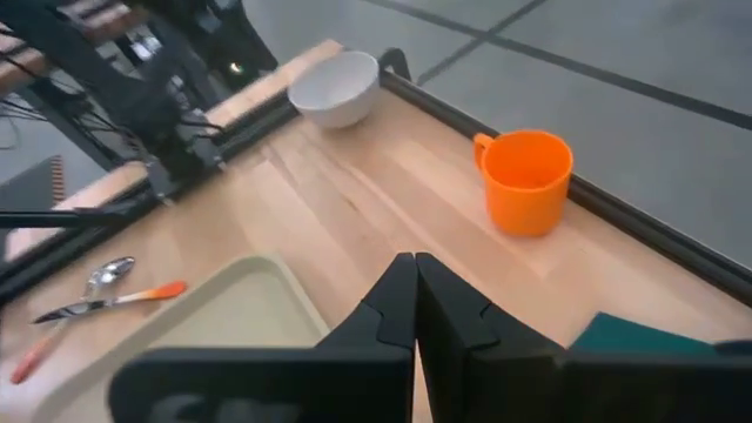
Suppose you stand behind the camera facing the same way. Which shoulder, left or right, is the mug closer to?
[A] left
[B] right
Answer: B
After spinning the image half a turn, is the mug on the left-hand side?
[A] yes
[B] no
Answer: A
Which side of centre, left or right, is the only one the part of the teal cloth located at [612, 335] is present in?
[A] right
[B] left
Answer: A
